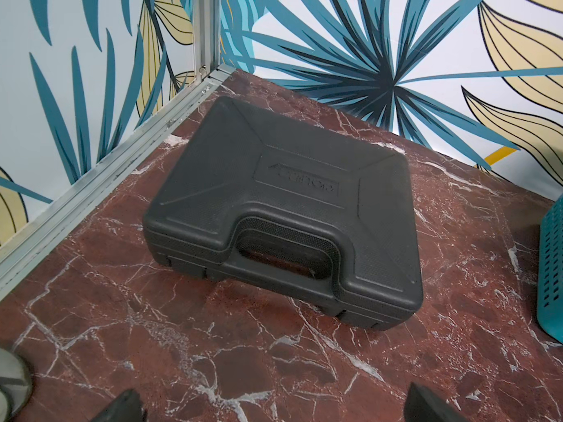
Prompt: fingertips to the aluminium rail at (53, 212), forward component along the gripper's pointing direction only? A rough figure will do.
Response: 0.23 metres or so.

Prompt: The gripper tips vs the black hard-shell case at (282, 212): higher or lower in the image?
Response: The gripper tips are lower in the image.

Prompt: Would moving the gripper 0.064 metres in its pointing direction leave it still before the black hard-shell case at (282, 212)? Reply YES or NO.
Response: YES

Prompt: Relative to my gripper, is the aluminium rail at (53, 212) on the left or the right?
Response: Hmm, left.

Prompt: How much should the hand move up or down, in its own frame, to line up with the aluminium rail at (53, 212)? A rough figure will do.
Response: It's 0.02 metres down.

